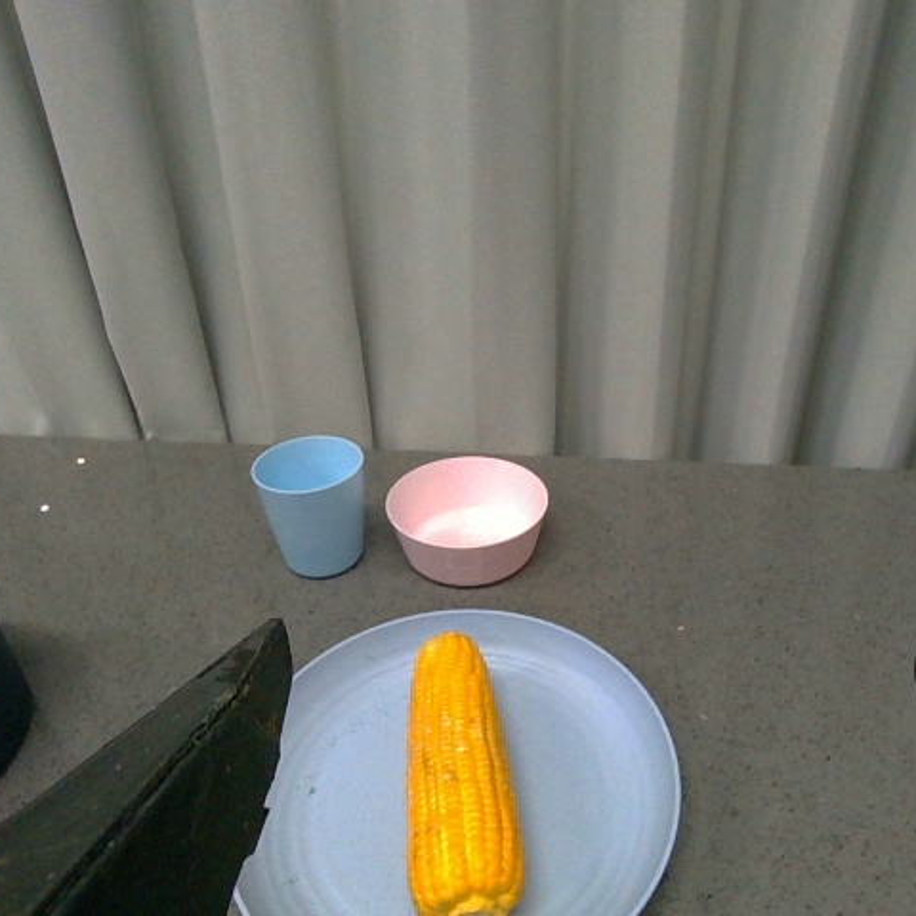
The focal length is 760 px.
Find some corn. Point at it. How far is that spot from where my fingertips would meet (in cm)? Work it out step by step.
Where the fingertips would meet: at (585, 637), depth ≈ 10.0 cm
Corn: at (462, 844), depth ≈ 32.4 cm
Ahead = object depth − fingertip depth = 32.4 − 10.0 = 22.4 cm
Right of the fingertips ≈ -3.5 cm
Down from the fingertips ≈ 13.9 cm
Distance = √(ahead² + right² + down²) = √(22.4² + (-3.5)² + 13.9²) = 26.6 cm
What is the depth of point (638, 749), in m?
0.407
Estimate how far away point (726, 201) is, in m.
0.627
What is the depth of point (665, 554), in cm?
58.3
